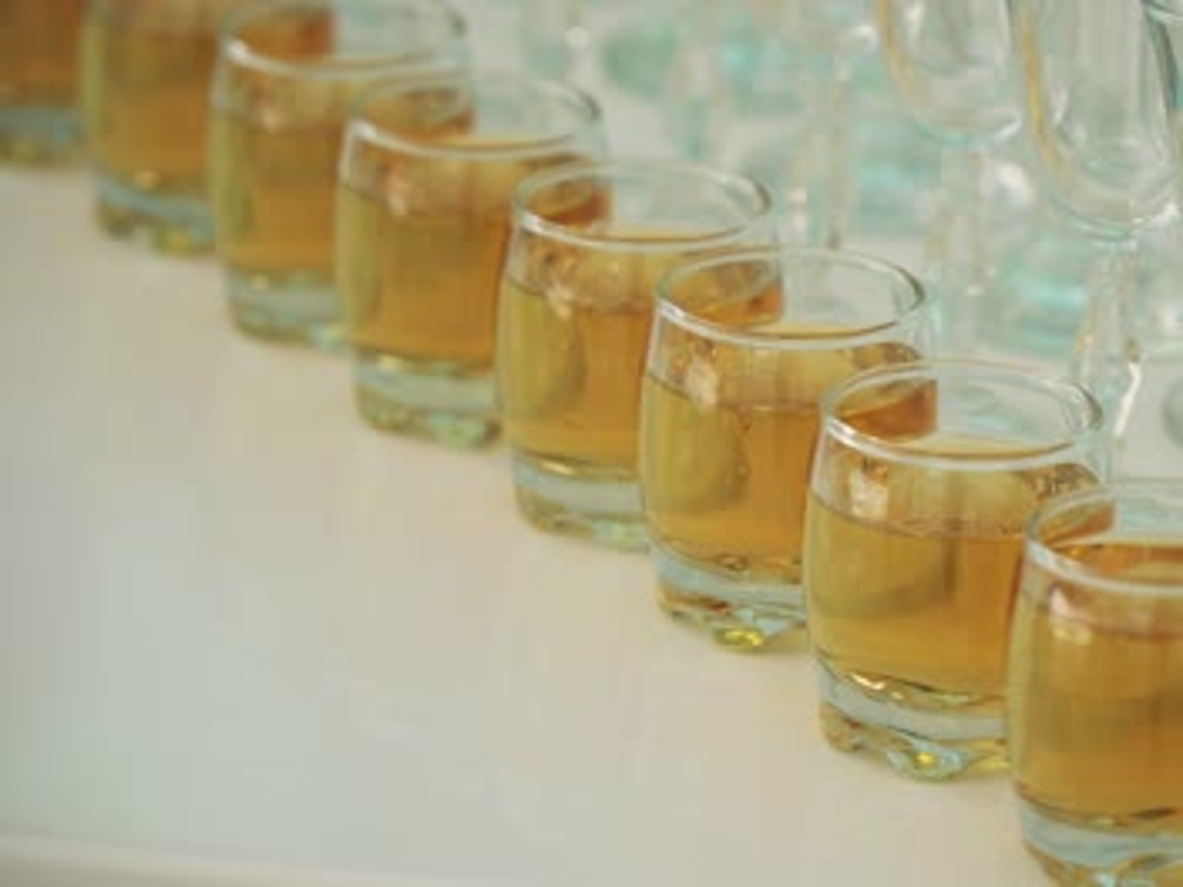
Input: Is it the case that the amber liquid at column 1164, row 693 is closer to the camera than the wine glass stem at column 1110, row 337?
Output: Yes.
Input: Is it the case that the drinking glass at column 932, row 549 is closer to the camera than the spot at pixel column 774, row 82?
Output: Yes.
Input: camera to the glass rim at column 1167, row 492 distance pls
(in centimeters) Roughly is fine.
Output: Around 116 centimeters.
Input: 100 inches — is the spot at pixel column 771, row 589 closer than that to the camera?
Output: Yes.
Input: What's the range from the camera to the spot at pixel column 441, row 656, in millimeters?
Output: Around 1265 millimeters.
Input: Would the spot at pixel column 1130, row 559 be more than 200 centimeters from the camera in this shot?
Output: No.
